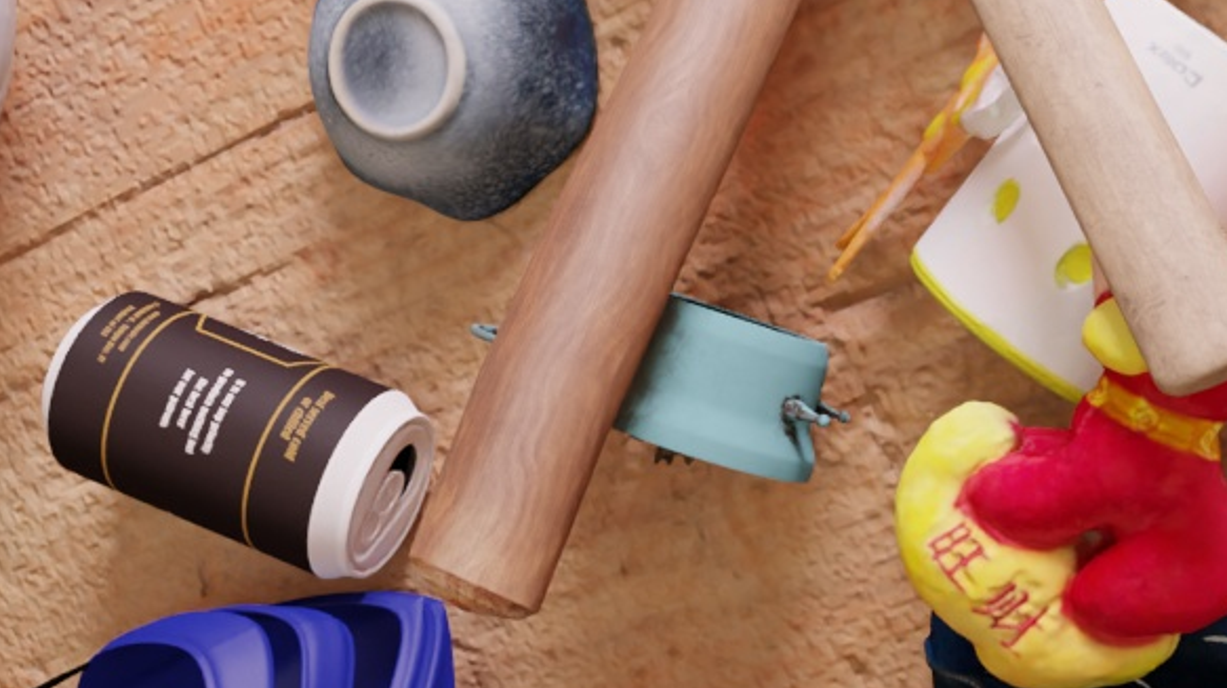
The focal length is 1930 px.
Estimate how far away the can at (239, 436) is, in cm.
69.6
